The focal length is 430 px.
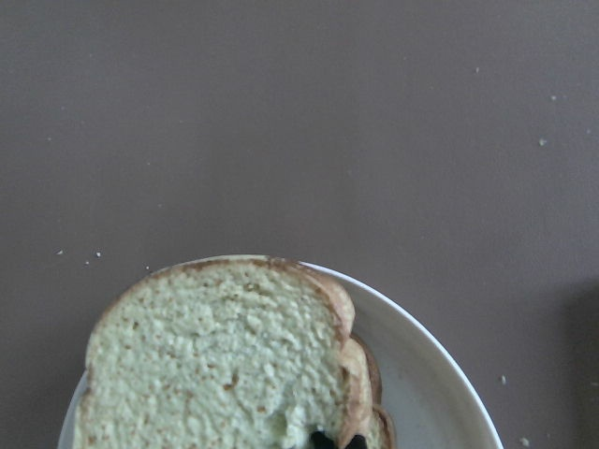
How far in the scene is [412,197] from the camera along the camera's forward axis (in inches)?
8.32

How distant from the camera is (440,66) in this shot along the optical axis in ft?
0.722

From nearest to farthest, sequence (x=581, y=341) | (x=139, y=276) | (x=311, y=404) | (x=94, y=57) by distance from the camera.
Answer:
(x=311, y=404), (x=581, y=341), (x=139, y=276), (x=94, y=57)

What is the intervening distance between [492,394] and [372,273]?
0.073 m

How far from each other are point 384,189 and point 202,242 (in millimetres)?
102

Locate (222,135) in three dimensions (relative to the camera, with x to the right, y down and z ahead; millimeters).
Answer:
(-45, -51, 248)

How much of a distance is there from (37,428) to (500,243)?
0.881 feet

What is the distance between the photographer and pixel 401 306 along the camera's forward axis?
20.3 centimetres

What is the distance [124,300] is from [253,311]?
2.08 inches

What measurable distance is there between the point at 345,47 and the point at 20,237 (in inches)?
9.20

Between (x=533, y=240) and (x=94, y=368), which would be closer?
(x=94, y=368)

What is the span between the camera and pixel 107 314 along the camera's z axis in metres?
0.171

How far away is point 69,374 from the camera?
247 millimetres

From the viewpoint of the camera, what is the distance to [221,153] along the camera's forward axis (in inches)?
9.69

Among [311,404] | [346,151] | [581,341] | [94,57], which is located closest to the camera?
[311,404]

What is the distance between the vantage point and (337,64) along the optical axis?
0.237m

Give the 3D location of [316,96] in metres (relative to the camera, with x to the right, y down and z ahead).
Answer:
(0.009, -0.069, 0.237)

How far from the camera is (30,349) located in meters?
0.258

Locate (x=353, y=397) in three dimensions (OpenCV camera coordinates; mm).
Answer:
(18, 59, 146)

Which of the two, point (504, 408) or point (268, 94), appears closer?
point (504, 408)

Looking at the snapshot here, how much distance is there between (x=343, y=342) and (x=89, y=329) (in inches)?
6.69

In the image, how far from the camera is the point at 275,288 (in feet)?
0.512

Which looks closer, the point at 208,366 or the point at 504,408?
the point at 208,366
